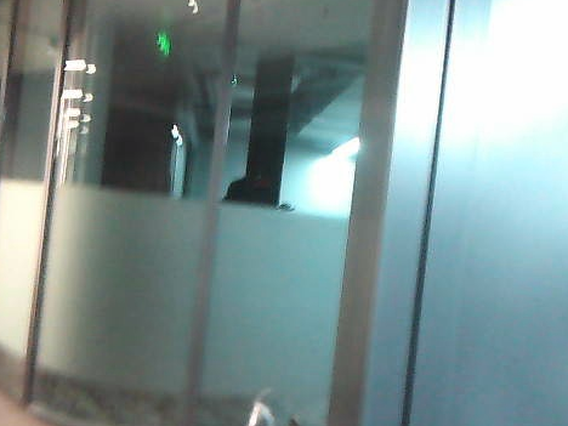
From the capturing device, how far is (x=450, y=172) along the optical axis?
314 mm

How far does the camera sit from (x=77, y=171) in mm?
2538

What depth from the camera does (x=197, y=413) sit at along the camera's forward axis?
2.195 metres

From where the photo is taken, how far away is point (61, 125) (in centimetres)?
259.1

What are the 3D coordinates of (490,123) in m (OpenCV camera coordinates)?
(0.123, -0.053, 0.320)

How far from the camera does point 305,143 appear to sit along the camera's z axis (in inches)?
89.69

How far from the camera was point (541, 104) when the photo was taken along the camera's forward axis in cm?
32.0

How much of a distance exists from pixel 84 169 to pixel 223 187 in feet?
2.262

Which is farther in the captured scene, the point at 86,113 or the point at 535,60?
the point at 86,113

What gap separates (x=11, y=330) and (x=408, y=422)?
103.74 inches

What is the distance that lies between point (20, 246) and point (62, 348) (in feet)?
1.787

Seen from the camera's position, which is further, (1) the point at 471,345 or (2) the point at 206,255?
(2) the point at 206,255

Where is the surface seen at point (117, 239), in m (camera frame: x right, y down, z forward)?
(-0.665, 0.108, 2.275)

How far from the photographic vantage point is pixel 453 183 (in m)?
0.313

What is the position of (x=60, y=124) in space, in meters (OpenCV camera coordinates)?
(-1.005, -0.399, 2.598)

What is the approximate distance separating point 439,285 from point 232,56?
2.112 m

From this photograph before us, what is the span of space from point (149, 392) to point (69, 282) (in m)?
0.564

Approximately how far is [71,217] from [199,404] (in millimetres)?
939

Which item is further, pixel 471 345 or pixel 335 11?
pixel 335 11

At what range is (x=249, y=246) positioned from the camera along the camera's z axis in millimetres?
2208

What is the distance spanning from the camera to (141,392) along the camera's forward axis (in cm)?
221.2
